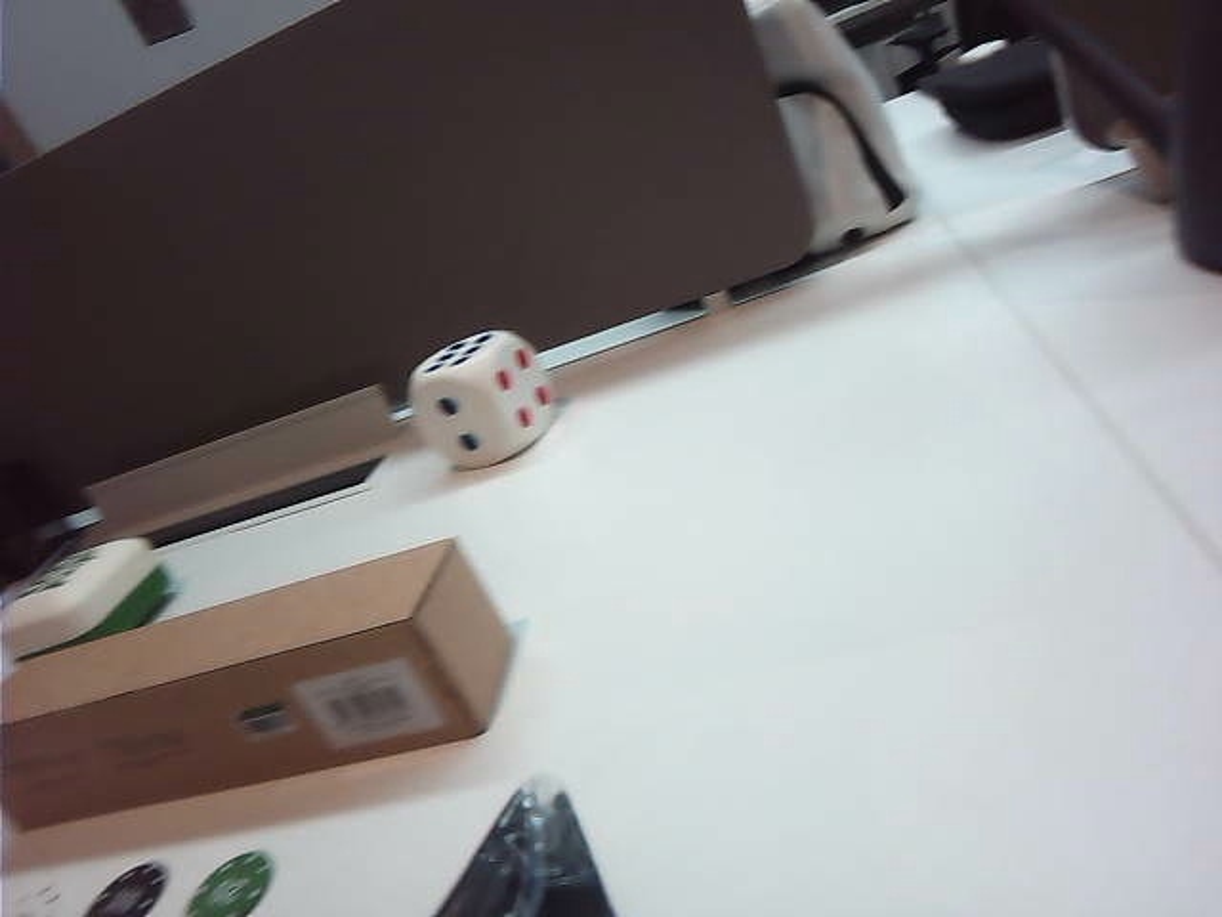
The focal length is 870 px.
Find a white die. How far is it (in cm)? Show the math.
Position in the image: (482, 394)
Edge pixels: (416, 429), (547, 371)
Size in pixels = √((547 - 416)² + (429 - 371)²) = 143 px
Actual size ≈ 11.2 cm
Depth = focal length × actual size / size in pixels = 870 × 11.2 / 143 = 68.1 cm
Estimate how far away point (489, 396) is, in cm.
63.3
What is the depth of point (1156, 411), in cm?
40.0
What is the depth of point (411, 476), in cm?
71.4
